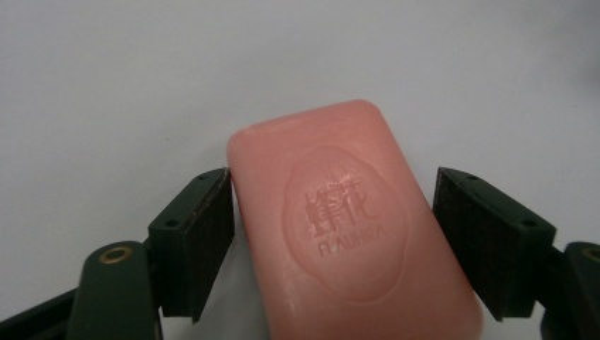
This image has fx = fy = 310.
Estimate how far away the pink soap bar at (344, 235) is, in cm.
8.4
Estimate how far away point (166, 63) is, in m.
0.143
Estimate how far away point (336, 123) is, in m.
0.100
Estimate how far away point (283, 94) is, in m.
0.136
